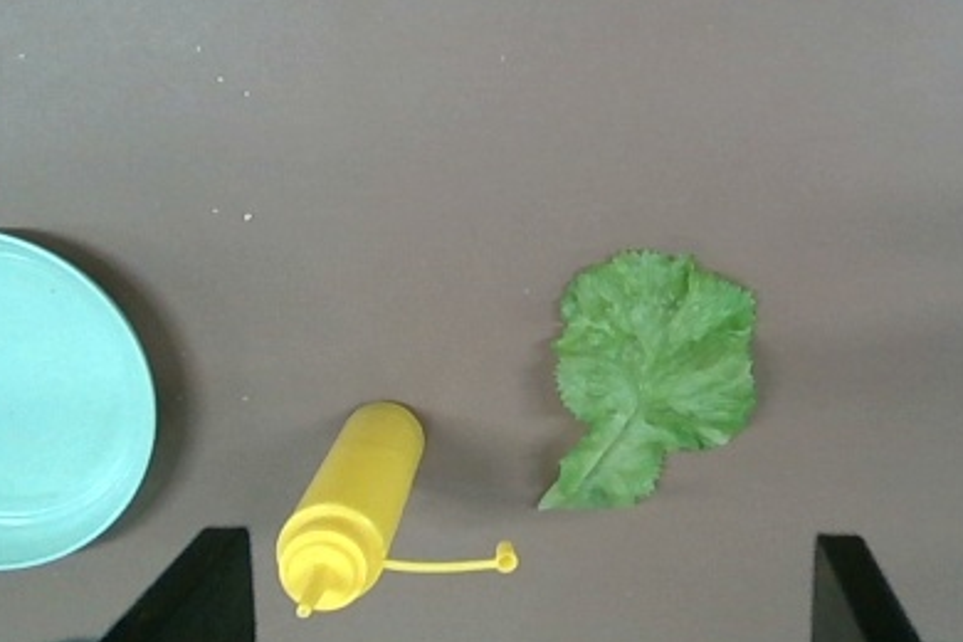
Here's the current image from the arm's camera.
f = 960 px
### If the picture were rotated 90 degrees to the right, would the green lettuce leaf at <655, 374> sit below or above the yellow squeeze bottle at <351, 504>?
below

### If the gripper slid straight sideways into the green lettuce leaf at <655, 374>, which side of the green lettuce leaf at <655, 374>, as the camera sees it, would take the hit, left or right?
left

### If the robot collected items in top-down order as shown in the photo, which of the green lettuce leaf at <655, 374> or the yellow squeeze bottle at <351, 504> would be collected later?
the yellow squeeze bottle

